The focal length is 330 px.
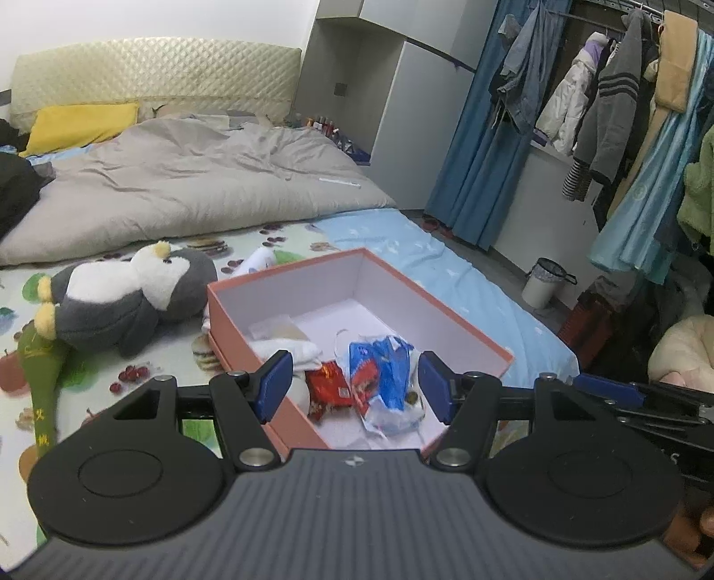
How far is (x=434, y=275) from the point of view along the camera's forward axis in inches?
33.10

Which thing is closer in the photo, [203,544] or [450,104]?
[203,544]

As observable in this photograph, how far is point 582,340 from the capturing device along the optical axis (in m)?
1.436

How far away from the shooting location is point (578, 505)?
0.125 feet

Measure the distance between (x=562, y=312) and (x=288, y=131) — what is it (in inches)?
80.41

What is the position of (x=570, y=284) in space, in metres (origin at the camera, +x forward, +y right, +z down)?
(1.961, 1.469, 0.029)

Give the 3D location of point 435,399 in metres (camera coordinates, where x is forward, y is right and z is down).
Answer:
(0.115, 0.029, 0.044)

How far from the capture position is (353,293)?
0.673 metres

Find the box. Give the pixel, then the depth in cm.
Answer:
[451, 312], 51.1 cm

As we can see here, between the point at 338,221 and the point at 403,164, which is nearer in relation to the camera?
the point at 338,221

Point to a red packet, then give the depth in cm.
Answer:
(330, 388), 44.0 cm

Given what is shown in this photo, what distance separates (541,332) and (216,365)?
0.740 meters

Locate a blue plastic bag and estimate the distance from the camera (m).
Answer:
(383,379), 0.449 m

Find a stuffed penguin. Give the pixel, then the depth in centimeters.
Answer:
(130, 299), 40.8 centimeters

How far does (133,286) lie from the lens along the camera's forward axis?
42.1cm

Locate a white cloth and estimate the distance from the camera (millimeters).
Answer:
[303, 354], 454 millimeters

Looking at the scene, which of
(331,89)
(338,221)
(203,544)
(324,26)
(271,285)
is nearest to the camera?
(203,544)

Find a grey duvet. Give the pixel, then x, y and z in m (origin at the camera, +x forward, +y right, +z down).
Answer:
(178, 188), at (0.716, -0.437, -0.227)

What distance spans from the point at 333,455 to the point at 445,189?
2681 millimetres

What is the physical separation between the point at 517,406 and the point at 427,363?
4.7 cm

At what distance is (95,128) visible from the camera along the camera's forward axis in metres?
1.124

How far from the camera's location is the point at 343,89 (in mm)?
2078

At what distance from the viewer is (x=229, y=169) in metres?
0.868
